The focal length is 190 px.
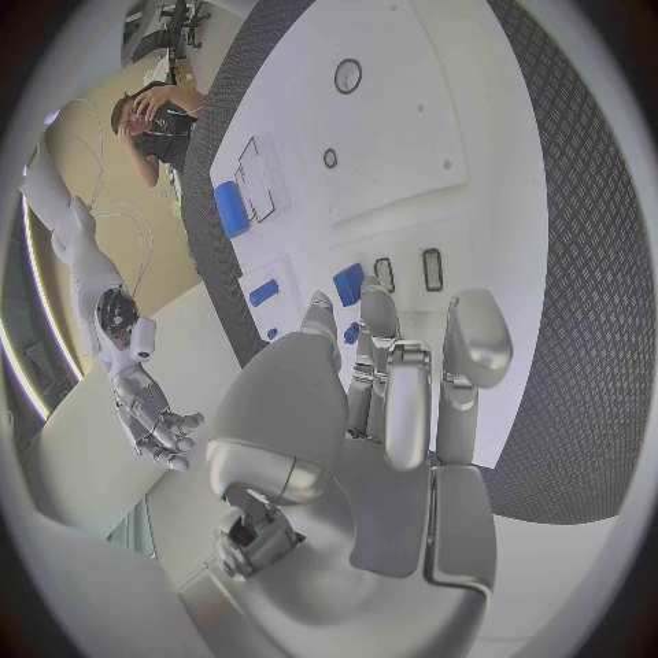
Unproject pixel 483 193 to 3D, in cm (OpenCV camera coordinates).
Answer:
(8.9, -6.5, 7.7)

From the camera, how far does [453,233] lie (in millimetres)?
93

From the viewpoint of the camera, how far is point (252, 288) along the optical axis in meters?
0.266

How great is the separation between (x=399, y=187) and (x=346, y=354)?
0.492 ft

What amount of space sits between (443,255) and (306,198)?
4.85 inches

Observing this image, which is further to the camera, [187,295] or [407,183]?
[187,295]

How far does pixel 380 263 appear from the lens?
0.438ft

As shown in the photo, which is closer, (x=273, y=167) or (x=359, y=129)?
(x=359, y=129)

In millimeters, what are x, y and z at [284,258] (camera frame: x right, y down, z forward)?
(-57, -67, 207)

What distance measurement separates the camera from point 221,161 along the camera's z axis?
0.691 feet

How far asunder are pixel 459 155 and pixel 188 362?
1.372 m

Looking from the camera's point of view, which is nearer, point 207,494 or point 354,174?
point 354,174

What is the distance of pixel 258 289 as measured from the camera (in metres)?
0.205

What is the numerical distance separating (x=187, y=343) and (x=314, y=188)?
4.199 feet

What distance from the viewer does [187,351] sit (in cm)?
98.8

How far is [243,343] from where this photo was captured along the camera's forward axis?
464 millimetres

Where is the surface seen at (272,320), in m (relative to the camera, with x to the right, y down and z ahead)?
(-0.090, -0.012, 0.267)

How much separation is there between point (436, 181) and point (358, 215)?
0.063m

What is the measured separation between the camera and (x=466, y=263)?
0.095 m

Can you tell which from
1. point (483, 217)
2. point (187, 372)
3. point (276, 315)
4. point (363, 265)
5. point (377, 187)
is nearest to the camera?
point (483, 217)

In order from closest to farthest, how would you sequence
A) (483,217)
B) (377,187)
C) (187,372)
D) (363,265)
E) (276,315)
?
(483,217) < (377,187) < (363,265) < (276,315) < (187,372)

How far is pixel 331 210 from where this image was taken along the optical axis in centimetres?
14.0

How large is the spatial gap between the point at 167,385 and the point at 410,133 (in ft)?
4.458
